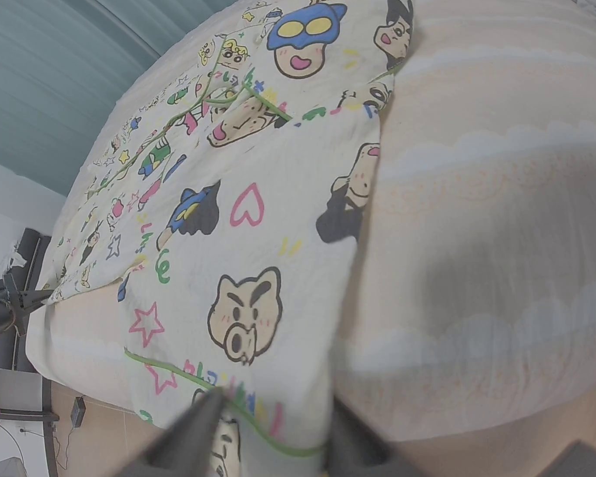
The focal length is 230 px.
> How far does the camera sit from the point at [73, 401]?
0.729 m
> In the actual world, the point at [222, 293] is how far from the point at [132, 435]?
0.990 m
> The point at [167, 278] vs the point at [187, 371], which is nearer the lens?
The point at [187, 371]
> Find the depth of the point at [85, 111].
1.102 m
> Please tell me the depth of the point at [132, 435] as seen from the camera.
0.511 m
